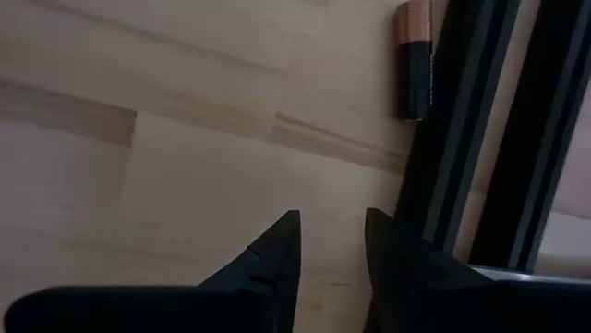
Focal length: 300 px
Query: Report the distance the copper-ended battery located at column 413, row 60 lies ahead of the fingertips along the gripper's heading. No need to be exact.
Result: Around 4 cm to go.
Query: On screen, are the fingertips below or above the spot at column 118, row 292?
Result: The fingertips appear above the spot at column 118, row 292 in the image.
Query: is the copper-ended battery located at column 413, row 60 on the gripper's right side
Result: yes
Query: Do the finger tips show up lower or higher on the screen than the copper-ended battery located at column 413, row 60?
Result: The finger tips are lower in the photo.
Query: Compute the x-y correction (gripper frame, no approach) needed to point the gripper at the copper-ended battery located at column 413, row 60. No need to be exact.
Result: Shift 4 cm right and 5 cm up.
